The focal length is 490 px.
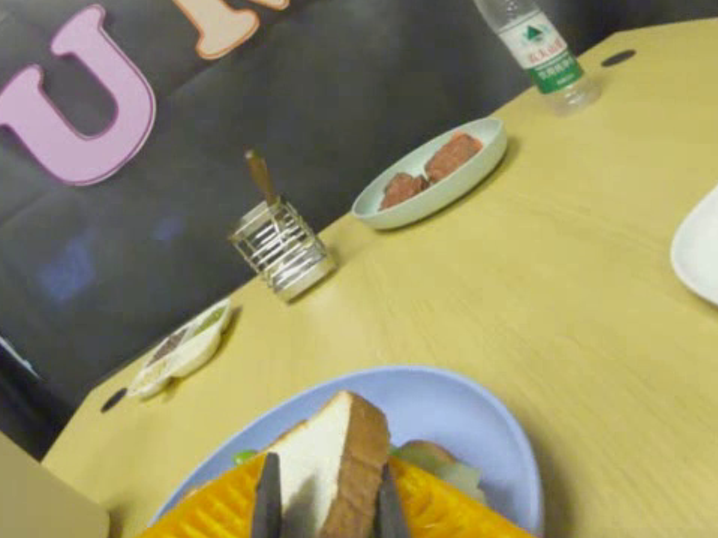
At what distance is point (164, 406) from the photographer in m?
0.477

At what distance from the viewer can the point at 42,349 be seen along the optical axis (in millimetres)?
854

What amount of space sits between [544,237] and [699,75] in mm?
314

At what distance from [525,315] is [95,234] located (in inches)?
31.62

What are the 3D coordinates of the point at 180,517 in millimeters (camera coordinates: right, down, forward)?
(-42, 69, 99)

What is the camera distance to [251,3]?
713mm

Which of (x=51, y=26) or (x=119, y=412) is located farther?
(x=51, y=26)

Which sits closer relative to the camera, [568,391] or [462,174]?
[568,391]

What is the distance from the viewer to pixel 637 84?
469mm

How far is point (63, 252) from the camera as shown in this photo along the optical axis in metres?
0.811

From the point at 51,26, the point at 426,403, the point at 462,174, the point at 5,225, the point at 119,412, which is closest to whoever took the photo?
the point at 426,403

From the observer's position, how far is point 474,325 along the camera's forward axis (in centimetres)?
27.9

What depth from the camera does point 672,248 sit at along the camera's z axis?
200 mm

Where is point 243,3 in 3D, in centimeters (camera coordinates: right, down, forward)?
(-19.0, -52.2, 71.1)

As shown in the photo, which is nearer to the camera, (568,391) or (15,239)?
(568,391)

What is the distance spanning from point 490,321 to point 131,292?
0.764 metres

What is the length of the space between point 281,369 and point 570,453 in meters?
0.268

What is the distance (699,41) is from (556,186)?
0.399 metres

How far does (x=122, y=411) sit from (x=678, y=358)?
612 mm

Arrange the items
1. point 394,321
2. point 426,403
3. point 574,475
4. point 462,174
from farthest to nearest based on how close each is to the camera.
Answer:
point 462,174 > point 394,321 > point 426,403 > point 574,475

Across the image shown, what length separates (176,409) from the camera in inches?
17.50

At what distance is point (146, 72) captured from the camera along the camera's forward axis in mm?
733

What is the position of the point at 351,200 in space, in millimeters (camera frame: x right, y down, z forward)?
(-12, -137, 841)
